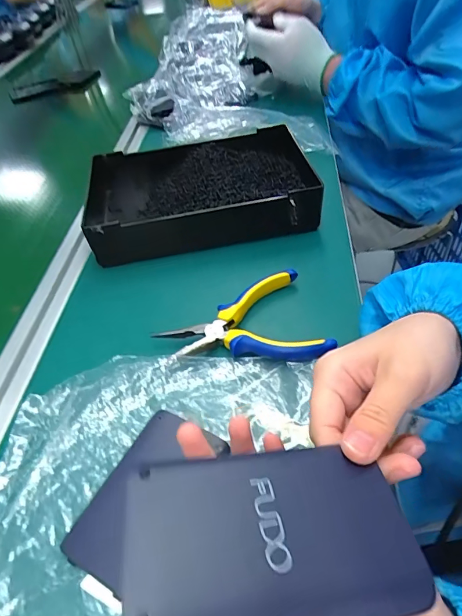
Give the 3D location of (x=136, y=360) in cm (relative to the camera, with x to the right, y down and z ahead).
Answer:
(-8.1, 4.5, 34.9)

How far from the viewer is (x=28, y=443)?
1.035ft

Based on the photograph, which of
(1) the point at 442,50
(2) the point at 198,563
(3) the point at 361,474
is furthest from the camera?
(1) the point at 442,50

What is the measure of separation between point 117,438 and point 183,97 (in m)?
0.602

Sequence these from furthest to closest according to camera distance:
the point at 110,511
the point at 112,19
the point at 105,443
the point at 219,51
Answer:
1. the point at 112,19
2. the point at 219,51
3. the point at 105,443
4. the point at 110,511

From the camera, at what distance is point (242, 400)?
1.071 feet

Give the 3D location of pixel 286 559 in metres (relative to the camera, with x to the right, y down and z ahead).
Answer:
(0.021, 0.094, 0.151)

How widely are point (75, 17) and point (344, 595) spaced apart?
2065 millimetres

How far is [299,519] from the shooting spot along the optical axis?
16.8 cm

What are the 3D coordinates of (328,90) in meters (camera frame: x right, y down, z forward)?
(0.152, -0.338, 0.632)

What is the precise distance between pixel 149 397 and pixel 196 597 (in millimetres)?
198

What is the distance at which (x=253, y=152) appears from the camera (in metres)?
0.522

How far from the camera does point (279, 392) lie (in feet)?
1.077

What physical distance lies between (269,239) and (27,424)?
0.980 feet

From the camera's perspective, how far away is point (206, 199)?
47.6cm

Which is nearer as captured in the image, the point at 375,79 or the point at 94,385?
the point at 94,385

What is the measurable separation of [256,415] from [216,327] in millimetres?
88

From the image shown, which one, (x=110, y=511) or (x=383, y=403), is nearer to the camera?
(x=383, y=403)

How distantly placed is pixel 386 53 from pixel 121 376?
58.7 centimetres

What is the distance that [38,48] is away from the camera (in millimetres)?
1265

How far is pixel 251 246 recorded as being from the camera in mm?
456

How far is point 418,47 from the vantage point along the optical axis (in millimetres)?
529

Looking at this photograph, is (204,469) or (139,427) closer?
(204,469)
